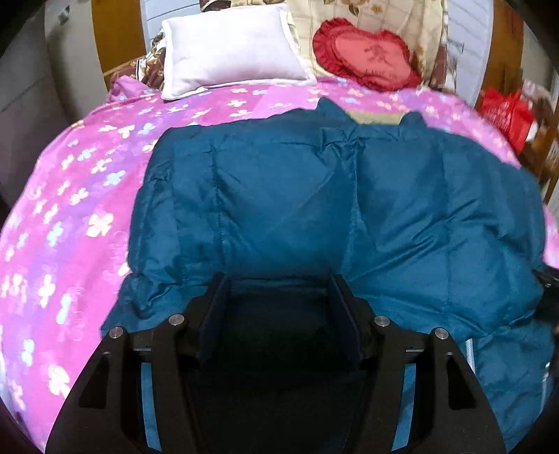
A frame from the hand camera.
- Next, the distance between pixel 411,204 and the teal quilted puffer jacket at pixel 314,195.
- 2.4 in
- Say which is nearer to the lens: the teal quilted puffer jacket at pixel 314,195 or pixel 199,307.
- pixel 199,307
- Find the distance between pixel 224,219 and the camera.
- 4.7 in
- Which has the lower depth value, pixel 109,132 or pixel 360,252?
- pixel 360,252
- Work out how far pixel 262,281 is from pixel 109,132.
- 18.5 in
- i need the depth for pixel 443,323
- 3.6 in
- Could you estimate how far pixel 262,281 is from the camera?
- 4.7 in
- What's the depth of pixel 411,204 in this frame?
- 4.3 in
